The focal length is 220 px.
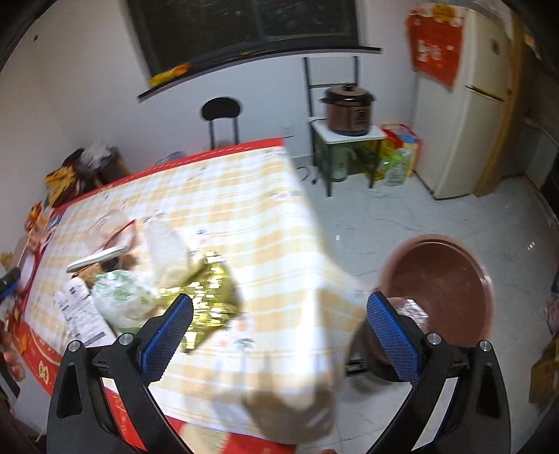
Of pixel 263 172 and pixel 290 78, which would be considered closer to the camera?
pixel 263 172

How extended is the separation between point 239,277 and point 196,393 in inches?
7.51

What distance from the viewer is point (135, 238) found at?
42.1 centimetres

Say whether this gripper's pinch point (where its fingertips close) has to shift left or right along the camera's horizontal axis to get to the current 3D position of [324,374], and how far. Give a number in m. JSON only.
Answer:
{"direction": "right", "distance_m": 0.051}

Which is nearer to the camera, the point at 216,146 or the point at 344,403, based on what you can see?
the point at 344,403

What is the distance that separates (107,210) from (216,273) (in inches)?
20.45

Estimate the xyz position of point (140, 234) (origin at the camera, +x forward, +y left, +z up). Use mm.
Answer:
(425, 317, -4)

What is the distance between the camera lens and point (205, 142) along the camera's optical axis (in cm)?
132.7

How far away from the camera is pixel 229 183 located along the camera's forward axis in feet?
1.54

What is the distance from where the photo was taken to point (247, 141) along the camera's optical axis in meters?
1.40

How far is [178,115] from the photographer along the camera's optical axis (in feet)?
3.69

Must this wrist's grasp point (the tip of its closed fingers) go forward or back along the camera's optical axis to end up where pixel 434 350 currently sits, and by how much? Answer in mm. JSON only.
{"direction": "back", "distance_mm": 74}

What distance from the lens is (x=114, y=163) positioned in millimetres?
1128

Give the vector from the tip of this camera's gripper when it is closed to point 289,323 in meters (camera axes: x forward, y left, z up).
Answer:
(0.113, -0.013, -0.073)

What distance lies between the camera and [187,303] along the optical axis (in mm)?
98

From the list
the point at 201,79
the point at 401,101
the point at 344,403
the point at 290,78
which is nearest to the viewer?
the point at 344,403

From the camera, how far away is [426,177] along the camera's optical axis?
4.173 ft

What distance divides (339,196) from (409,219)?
0.51 metres

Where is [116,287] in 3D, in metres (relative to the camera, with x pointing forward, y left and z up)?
(0.235, 0.230, -0.079)

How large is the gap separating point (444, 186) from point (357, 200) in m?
0.66

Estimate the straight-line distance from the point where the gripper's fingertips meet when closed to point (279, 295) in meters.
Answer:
0.15

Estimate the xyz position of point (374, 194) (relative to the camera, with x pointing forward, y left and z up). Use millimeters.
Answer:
(1360, -660, 262)

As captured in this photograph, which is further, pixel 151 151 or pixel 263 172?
pixel 151 151

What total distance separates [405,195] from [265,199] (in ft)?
4.30

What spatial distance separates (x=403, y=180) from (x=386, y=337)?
162.5cm

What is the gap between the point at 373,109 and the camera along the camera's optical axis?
1274 millimetres

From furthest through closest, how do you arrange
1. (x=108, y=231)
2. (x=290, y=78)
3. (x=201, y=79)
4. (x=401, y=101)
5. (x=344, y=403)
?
(x=401, y=101) > (x=290, y=78) > (x=201, y=79) > (x=344, y=403) > (x=108, y=231)
